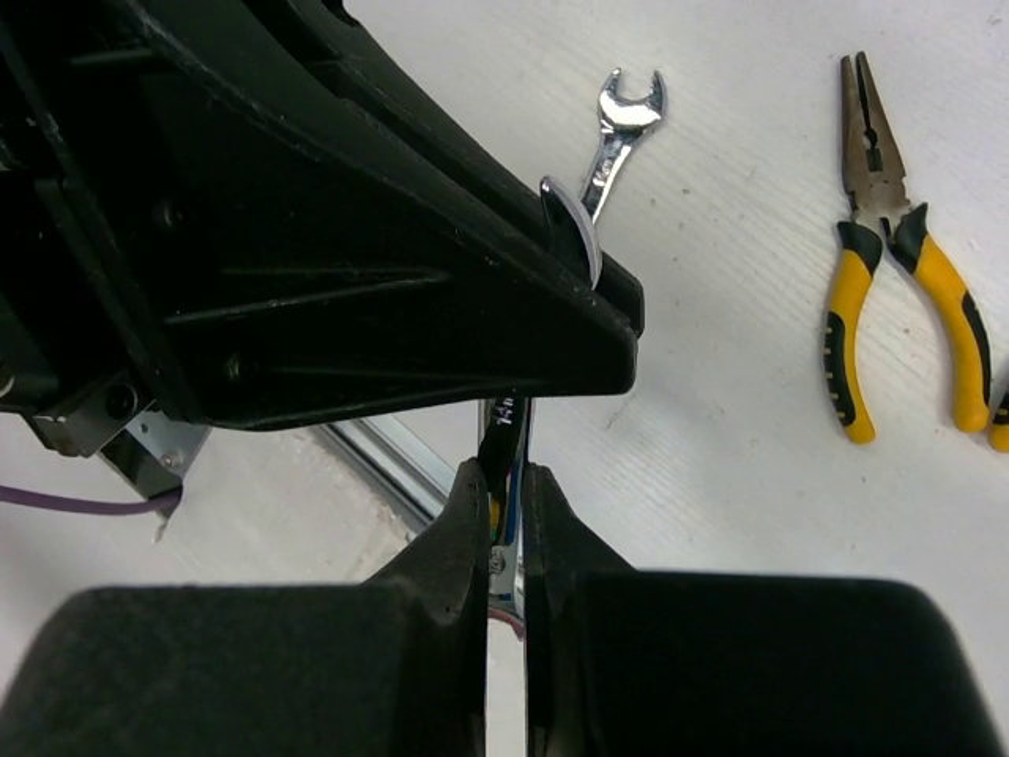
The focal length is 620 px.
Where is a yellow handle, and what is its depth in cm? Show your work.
Location: (863, 248)
Endpoints: (847, 435), (856, 224)
Apparent size = sqrt((856 - 847)^2 + (435 - 224)^2) = 211 px
Real size ≈ 9.0 cm
Distance = focal length * real size / apparent size = 620 * 9.0 / 211 = 26.4 cm
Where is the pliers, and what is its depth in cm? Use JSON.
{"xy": [885, 216], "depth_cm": 25.7}
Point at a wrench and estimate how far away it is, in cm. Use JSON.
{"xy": [625, 119], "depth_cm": 29.2}
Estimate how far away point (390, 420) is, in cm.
35.2
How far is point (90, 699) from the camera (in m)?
0.030
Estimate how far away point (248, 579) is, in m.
0.388
